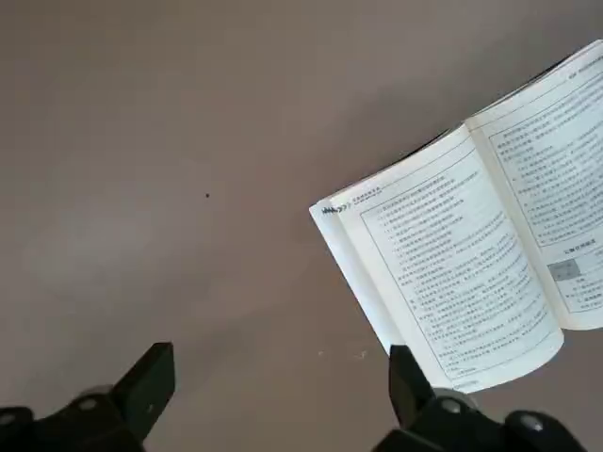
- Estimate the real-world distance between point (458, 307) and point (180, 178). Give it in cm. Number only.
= 28.4
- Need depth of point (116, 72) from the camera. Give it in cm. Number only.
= 32.2
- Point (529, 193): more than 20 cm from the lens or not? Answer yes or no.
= Yes
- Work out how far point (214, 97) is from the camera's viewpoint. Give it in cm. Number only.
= 32.8
